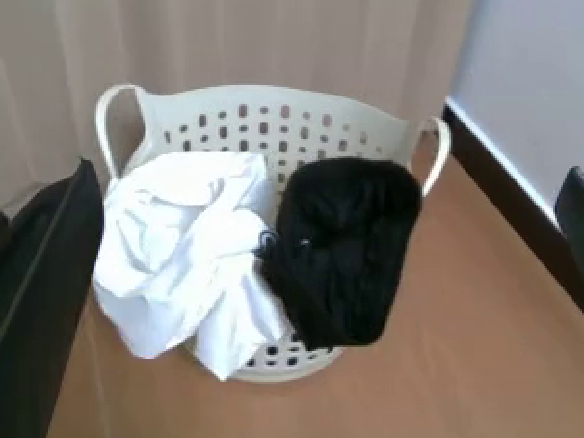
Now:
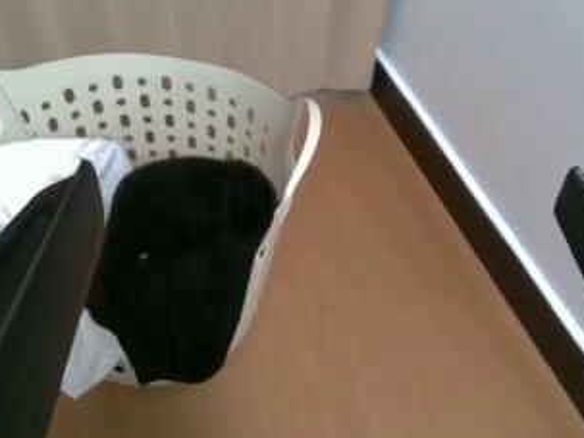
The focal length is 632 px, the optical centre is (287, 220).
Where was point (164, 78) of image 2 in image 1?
[284, 107]
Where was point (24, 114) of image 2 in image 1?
[166, 135]
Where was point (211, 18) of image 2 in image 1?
[308, 63]
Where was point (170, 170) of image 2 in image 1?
[327, 167]
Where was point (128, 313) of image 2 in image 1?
[299, 287]
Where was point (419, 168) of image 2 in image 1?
[490, 201]
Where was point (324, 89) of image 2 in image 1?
hidden
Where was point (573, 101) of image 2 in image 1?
out of view
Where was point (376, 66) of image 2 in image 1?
[447, 114]
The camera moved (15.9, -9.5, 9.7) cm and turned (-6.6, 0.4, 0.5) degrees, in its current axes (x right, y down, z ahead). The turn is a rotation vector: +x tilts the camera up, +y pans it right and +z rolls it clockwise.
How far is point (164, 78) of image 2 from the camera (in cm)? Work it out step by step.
In image 1: (284, 107)
Lens distortion: small
Without the rotation = (284, 107) rotated by (6.6, -0.4, -0.5) degrees = (278, 30)
Parallax in x = 278 - 164 = 114 px
Pixels from centre = 278 - 287 = -9 px
Depth = (focal length * move right - pixels from centre * move ahead) / parallax = (632 * 15.9 - (-9) * 9.7) / 114 = (10048.8 - (-87.3)) / 114 = 10136.1 / 114 = 88.9 cm
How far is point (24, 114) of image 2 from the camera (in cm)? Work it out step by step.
In image 1: (166, 135)
Lens distortion: small
Without the rotation = (166, 135) rotated by (6.6, -0.4, -0.5) degrees = (158, 60)
Parallax in x = 158 - 24 = 134 px
Pixels from centre = 158 - 287 = -129 px
Depth = (focal length * move right - pixels from centre * move ahead) / parallax = (632 * 15.9 - (-129) * 9.7) / 134 = (10048.8 - (-1251.3)) / 134 = 11300.1 / 134 = 84.3 cm
